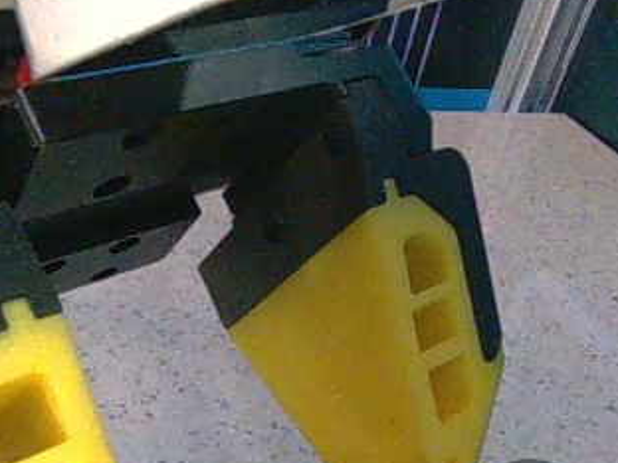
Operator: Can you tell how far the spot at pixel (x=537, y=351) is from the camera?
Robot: Its depth is about 0.383 meters.
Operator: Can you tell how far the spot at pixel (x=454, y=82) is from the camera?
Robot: Its depth is about 0.698 meters.
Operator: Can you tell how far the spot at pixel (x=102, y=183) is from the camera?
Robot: Its depth is about 0.119 meters.
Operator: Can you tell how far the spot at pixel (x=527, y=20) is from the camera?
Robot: Its depth is about 0.667 meters.
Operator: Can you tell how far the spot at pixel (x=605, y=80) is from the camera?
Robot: Its depth is about 0.648 meters.
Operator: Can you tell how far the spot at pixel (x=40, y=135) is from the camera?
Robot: Its depth is about 0.099 meters.
